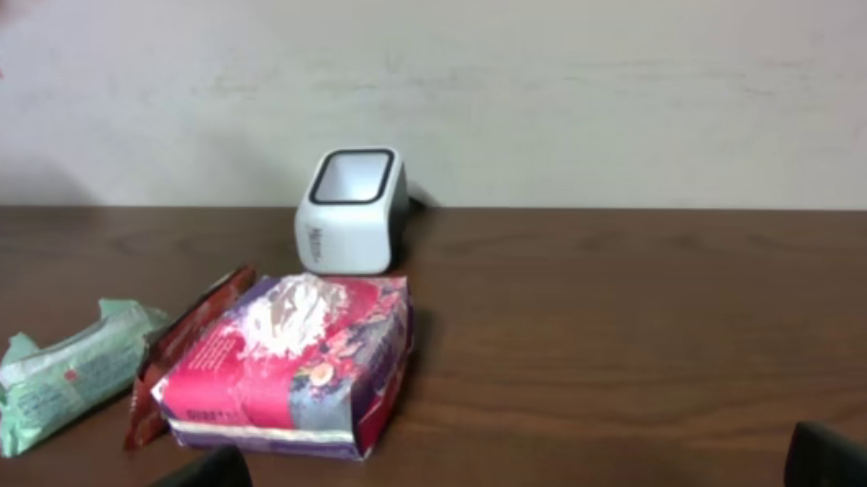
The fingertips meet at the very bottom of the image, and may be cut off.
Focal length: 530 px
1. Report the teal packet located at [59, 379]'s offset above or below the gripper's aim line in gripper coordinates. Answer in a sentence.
The TCP, moving up or down in the gripper frame to center on the teal packet located at [59, 379], needs to go 0.119 m down.
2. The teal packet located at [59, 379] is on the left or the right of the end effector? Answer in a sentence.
With the gripper as reference, the teal packet located at [59, 379] sits to the left.
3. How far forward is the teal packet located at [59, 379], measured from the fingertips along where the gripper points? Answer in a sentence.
Measured along the approach axis, the fingertips are short of the teal packet located at [59, 379] by 0.204 m.
